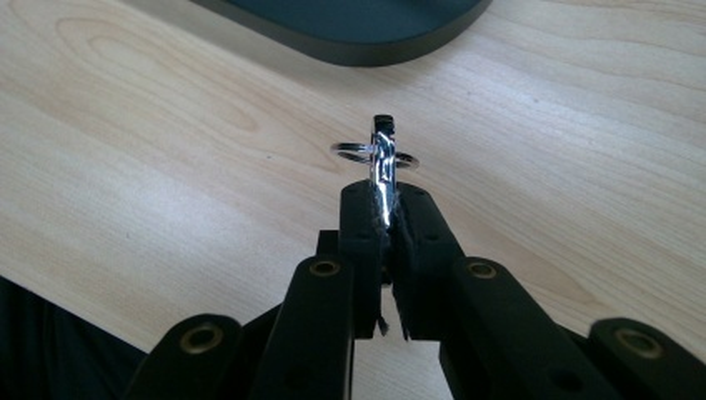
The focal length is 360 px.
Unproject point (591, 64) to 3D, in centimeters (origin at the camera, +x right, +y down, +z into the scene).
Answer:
(11.7, -6.6, 17.6)

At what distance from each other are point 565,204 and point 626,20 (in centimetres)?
9.3

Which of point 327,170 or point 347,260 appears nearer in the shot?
point 347,260

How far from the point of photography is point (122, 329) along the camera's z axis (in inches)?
7.69

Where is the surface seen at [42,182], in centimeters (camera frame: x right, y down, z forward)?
(-17.0, -0.9, 19.8)

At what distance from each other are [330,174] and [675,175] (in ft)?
0.55

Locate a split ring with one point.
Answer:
(375, 155)

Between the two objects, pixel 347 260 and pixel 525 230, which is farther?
pixel 525 230

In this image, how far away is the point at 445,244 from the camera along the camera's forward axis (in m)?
0.08

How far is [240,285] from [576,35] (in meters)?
0.21

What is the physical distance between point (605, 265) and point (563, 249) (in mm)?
22

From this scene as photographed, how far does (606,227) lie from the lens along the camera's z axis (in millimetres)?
176

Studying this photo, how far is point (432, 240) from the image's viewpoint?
7.9 cm

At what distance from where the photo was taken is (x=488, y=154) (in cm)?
18.0

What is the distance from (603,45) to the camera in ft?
0.57

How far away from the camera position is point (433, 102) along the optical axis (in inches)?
7.14

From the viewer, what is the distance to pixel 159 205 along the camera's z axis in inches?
7.59
